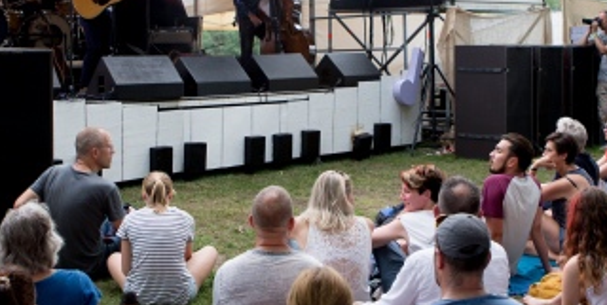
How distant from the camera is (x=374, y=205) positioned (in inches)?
358

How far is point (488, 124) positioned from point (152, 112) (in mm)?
4142

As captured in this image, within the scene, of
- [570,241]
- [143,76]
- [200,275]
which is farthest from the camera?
[143,76]

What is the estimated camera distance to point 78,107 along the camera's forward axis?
961 centimetres

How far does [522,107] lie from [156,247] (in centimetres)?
742

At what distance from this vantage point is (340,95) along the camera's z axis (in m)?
12.2

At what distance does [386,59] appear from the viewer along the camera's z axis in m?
14.3

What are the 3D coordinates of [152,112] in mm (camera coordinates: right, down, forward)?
(-1483, -391, 10220)

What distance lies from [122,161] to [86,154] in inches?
159

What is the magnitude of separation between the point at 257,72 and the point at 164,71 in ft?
4.74

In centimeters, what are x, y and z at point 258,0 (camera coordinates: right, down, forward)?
(-57, -195, 1332)

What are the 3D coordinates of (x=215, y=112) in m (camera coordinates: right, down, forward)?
(-0.91, -0.41, 10.77)

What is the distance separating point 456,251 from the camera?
316 centimetres

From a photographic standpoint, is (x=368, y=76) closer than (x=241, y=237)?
No

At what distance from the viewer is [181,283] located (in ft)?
19.0

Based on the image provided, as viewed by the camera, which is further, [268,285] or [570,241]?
[570,241]

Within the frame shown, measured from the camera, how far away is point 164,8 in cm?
1710

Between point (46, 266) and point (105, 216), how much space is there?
7.88ft

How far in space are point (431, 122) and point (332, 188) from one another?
880 cm

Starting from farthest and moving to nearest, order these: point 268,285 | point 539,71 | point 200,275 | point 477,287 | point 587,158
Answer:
point 539,71, point 587,158, point 200,275, point 268,285, point 477,287

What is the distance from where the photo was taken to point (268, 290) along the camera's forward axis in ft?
12.8

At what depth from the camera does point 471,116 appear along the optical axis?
1232cm

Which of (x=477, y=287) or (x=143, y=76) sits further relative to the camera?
(x=143, y=76)
